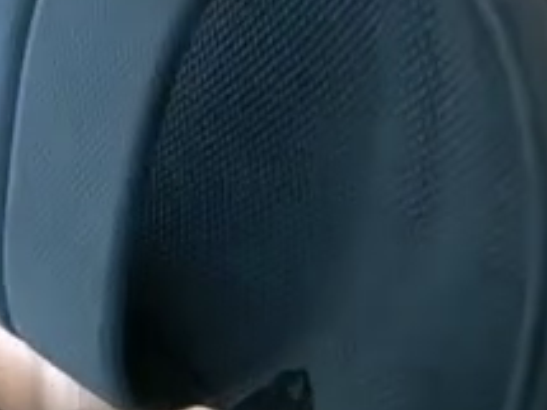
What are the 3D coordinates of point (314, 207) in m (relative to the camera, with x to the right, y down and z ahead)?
(0.006, 0.001, 0.113)

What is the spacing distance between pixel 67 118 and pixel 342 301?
0.142 ft

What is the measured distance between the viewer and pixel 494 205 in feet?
0.307

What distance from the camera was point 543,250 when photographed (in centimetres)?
8.9

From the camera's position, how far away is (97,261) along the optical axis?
0.361 feet

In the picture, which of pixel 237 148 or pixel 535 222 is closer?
pixel 535 222

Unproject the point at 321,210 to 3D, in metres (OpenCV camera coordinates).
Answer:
(0.007, 0.001, 0.112)

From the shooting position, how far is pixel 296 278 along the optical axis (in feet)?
0.385

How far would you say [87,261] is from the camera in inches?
4.39

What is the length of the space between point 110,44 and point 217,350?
0.048 metres

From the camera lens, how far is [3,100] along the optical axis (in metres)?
0.114

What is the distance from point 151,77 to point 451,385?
0.052 meters

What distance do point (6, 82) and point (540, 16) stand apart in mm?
69

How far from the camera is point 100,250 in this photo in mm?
109

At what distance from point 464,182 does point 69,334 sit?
5.9 centimetres

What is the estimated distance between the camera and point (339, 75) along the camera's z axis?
10.5cm

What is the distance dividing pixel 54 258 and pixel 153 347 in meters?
0.020

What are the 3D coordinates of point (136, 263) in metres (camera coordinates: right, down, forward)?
(-0.018, 0.008, 0.112)

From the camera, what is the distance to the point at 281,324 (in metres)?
0.121
